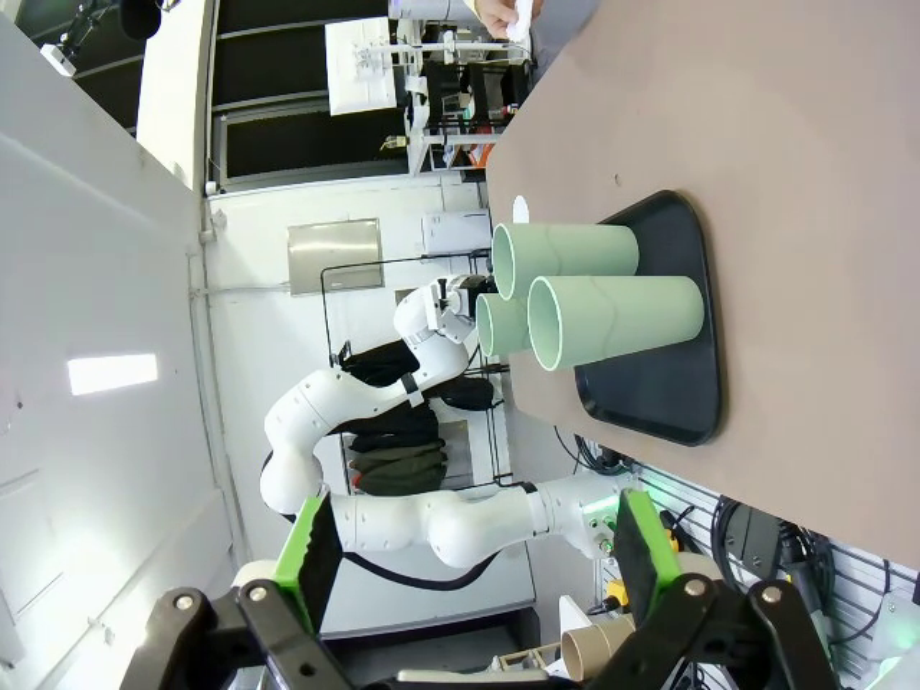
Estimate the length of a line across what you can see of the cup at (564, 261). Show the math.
Actual span ≈ 17.0 cm
Opposite edges: (493, 261), (637, 261)
Span in the image = 637 − 493 = 144 px
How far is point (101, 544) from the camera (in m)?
1.84
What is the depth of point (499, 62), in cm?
280.7
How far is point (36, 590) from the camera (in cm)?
127.7
